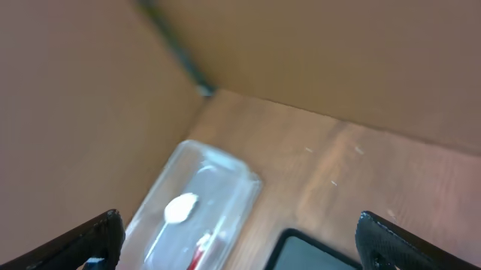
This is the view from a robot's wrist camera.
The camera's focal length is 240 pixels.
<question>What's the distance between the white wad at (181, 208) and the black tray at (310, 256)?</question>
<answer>296 mm</answer>
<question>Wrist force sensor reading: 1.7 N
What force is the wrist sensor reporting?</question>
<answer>1.7 N</answer>
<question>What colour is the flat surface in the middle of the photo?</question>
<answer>The surface is brown.</answer>
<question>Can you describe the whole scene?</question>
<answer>A wooden surface is bordered by plain tan panels. A translucent plastic container holding a small white item sits on it, with part of a dark-rimmed object beside it. Two black gripper fingers show at the bottom corners.</answer>
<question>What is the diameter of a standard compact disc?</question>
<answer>12 centimetres</answer>
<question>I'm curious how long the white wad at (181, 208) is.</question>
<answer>91 mm</answer>
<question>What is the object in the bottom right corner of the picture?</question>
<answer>A gripper finger</answer>
